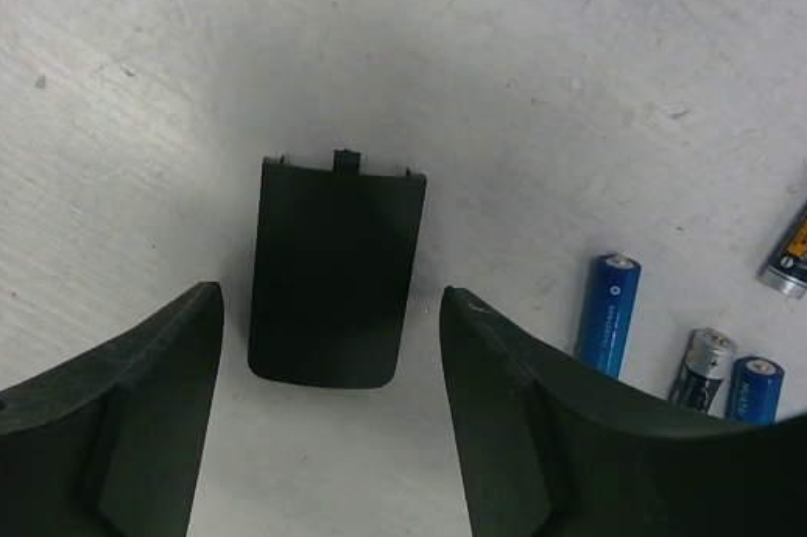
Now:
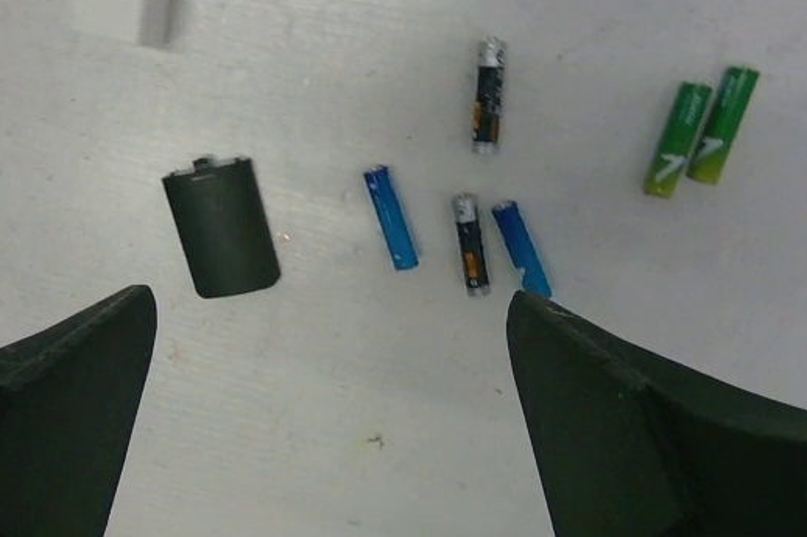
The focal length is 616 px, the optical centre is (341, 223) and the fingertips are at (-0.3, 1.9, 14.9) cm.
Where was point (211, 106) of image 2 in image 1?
[398, 67]
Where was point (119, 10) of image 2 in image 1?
out of view
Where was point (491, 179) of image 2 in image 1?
[760, 326]
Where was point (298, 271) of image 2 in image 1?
[422, 366]
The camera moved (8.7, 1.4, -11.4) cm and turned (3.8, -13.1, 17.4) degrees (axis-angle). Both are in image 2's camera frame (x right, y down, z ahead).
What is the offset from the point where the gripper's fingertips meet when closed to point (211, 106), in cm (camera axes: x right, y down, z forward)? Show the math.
Match in image 1: (398, 67)
Lens distortion: small
Corrected for the turn = (398, 67) rotated by (-3.8, 13.1, -17.4) degrees = (496, 72)
Disparity in x = 496 - 211 = 285 px
Pixels from centre = 496 - 341 = 155 px
Depth = (focal length * move right - pixels from centre * move ahead) / disparity = (616 * 8.7 - 155 * (-11.4)) / 285 = (5359.2 - (-1767)) / 285 = 7126.2 / 285 = 25.0 cm
Right of the camera = (x - centre x) * depth / focal length = (211 - 341) * 25.0 / 616 = -5.3 cm
Down from the camera = (y - centre y) * depth / focal length = (106 - 223) * 25.0 / 616 = -4.7 cm
From the fingertips = (right, down, depth) - fingertips = (-5.3, -4.7, 25.0) - (-0.3, 1.9, 14.9) = (-5.0, -6.6, 10.1) cm
Between the fingers? no
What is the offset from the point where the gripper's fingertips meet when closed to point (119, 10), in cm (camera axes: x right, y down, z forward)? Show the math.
Match in image 1: out of view, so can't triangulate
Estimated depth ~ 21.8 cm
Right of the camera = (x - centre x) * depth / focal length = (119 - 341) * 21.8 / 616 = -7.9 cm
Down from the camera = (y - centre y) * depth / focal length = (10 - 223) * 21.8 / 616 = -7.5 cm
From the fingertips = (right, down, depth) - fingertips = (-7.9, -7.5, 21.8) - (-0.3, 1.9, 14.9) = (-7.6, -9.4, 6.9) cm
Between the fingers? no
